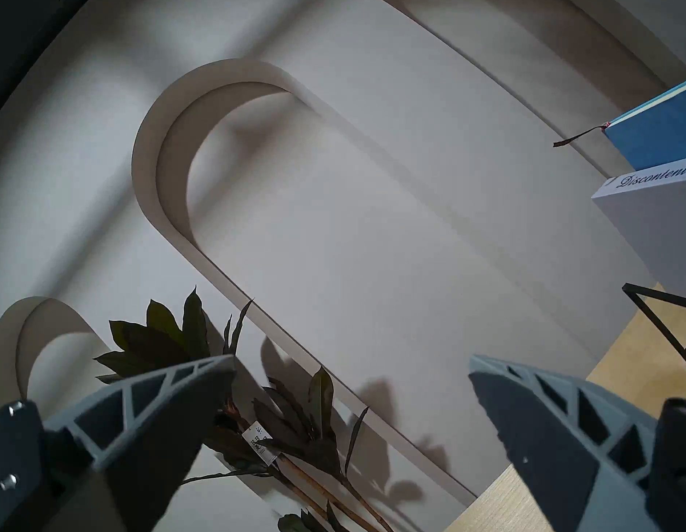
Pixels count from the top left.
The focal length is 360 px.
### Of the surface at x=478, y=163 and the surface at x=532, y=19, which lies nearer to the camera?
the surface at x=478, y=163

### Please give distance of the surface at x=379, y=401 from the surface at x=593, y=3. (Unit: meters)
2.07 meters

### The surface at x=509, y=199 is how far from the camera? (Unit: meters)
1.25 meters

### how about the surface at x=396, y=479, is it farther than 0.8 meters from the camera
yes

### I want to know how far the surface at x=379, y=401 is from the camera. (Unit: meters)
1.44 meters

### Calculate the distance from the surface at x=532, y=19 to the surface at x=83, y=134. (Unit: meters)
2.10 meters

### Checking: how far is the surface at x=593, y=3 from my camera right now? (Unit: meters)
1.34 meters

